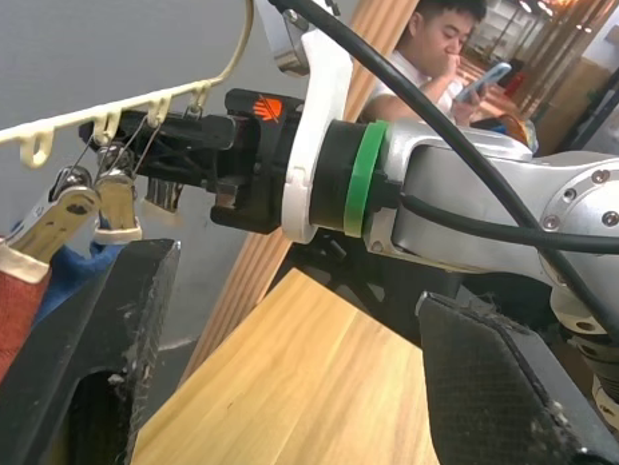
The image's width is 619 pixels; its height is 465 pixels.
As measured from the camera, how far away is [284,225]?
0.222 meters

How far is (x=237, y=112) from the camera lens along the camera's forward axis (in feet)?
0.715

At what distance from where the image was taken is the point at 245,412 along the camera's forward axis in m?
0.486

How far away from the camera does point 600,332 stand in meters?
0.227

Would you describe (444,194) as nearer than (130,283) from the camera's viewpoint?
No

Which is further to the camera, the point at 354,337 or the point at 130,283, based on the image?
the point at 354,337

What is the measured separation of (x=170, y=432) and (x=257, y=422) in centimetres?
8.0

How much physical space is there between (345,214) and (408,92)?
0.059m

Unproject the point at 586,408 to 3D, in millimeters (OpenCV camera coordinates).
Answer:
(35, 22, 69)

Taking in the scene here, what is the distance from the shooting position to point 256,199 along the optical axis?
0.226 metres

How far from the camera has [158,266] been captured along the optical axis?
0.255 ft

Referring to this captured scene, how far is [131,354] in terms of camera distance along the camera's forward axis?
6.2 cm

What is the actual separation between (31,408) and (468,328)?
0.065 m

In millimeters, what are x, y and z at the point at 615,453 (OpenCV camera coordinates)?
(36, 26, 63)

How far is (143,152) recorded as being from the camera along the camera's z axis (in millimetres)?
198

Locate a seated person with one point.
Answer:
(448,39)

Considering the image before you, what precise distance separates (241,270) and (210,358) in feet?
0.423

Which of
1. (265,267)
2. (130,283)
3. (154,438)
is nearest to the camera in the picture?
(130,283)
